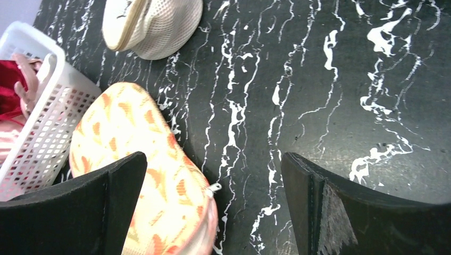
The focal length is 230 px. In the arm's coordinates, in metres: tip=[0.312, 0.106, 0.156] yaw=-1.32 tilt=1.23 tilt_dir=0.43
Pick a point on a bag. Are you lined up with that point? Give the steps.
Bag: at (159, 178)
Going straight down, the gripper lands at: (270, 176)
Offset right in the picture ≈ -0.134 m
Offset up in the picture ≈ 0.001 m
Picture right, in the arm's axes = (cos(yaw), sin(yaw)) = (cos(-1.32), sin(-1.32)) = (0.248, -0.969)
Picture up, in the arm's axes = (-sin(yaw), cos(yaw)) = (0.969, 0.248)
Move = offset right × picture right + offset up × picture up = -0.134 × (0.248, -0.969) + 0.001 × (0.969, 0.248) = (-0.032, 0.130) m
New position = tip + move = (0.312, 0.106) + (-0.032, 0.130) = (0.280, 0.236) m
Distance to move = √((-0.032)² + 0.130²) = 0.134 m
Lined up (within 0.02 m)? 0.134 ≥ 0.02, so no
